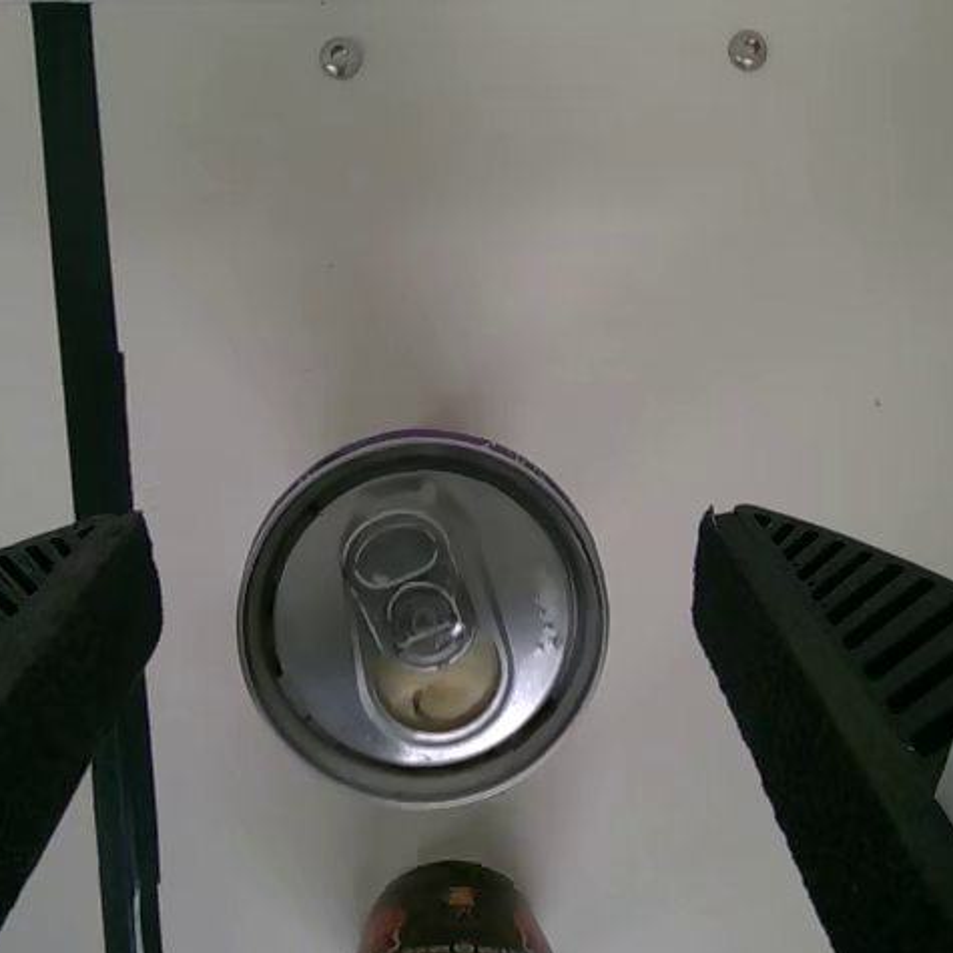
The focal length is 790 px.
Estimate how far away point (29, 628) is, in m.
0.085
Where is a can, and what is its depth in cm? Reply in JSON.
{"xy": [452, 911], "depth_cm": 23.4}
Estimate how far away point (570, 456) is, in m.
0.269
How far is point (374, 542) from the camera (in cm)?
11.4
